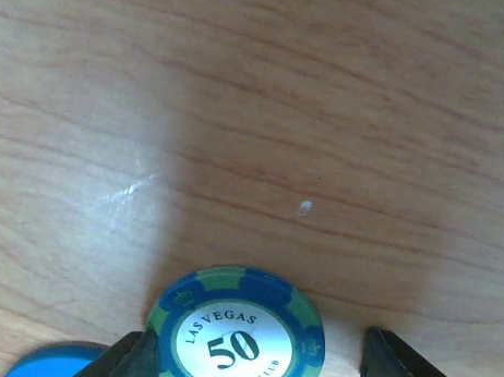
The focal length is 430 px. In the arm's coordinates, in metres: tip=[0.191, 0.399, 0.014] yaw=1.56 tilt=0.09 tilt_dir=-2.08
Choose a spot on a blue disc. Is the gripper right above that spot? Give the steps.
Blue disc: pixel (241, 341)
Where the gripper would land: (260, 353)
Error right in the image: about -0.004 m
Error up in the image: about 0.005 m
Image right, in the arm's axes = (cos(yaw), sin(yaw)) = (cos(1.56), sin(1.56)) = (0.011, 1.000)
Image up, in the arm's axes = (-sin(yaw), cos(yaw)) = (-1.000, 0.011)
Move = error right * image right + error up * image up = -0.004 * (0.011, 1.000) + 0.005 * (-1.000, 0.011) = (-0.005, -0.004) m
New position = tip + move = (0.191, 0.399) + (-0.005, -0.004) = (0.186, 0.395) m
Distance to move = sqrt((-0.005)^2 + (-0.004)^2) = 0.006 m
Lined up (within 0.02 m)? 0.006 < 0.02, so yes
